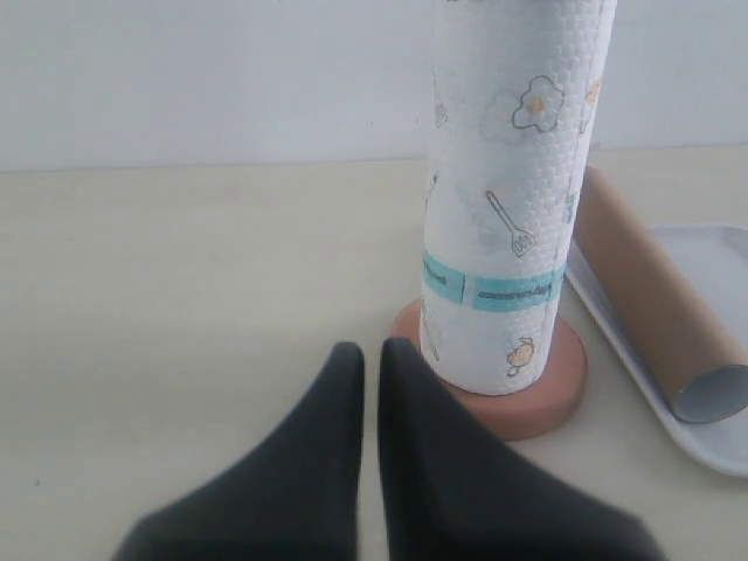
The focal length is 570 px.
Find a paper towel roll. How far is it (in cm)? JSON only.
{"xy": [520, 63], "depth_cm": 22.3}
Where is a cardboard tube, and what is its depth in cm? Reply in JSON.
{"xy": [694, 359], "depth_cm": 33.5}
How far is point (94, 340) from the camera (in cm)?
41.3
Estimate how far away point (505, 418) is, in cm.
33.8
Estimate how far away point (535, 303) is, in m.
0.29
